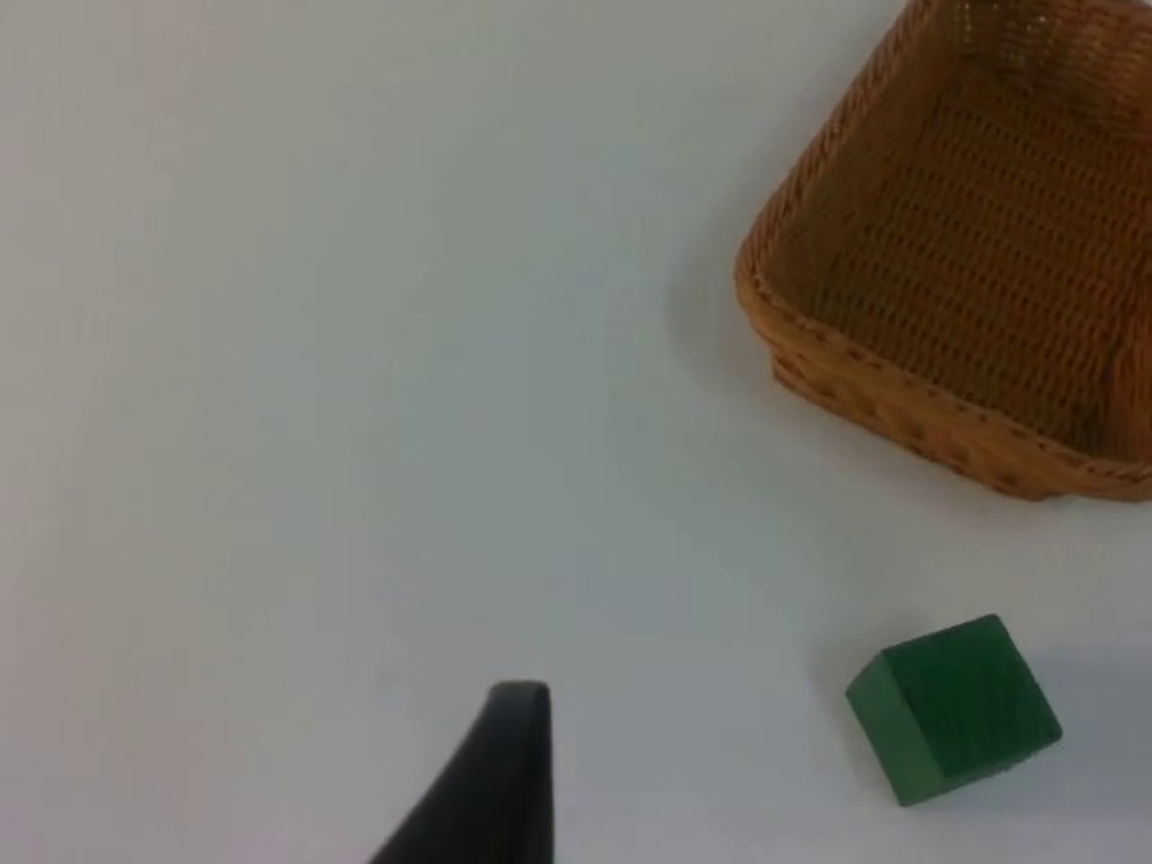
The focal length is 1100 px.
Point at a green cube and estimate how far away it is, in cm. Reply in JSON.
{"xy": [954, 708], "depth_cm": 38.5}
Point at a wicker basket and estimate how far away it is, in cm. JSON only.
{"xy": [810, 324], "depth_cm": 44.4}
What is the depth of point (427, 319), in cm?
51.3
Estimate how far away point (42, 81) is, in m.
0.570
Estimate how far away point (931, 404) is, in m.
0.429
